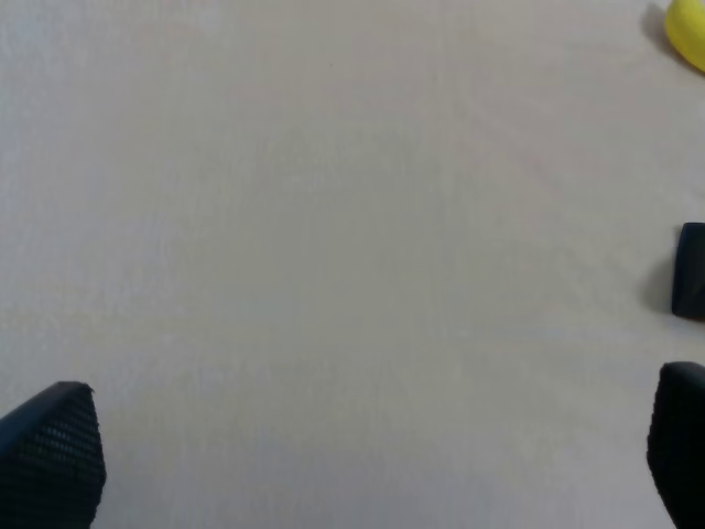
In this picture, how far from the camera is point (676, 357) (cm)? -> 39.0 cm.
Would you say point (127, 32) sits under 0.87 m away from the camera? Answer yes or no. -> Yes.
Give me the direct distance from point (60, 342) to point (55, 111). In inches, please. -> 7.0 in.
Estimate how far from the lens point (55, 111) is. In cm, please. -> 46.5 cm.
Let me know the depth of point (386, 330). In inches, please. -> 15.4 in.
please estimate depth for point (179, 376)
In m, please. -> 0.371 m.
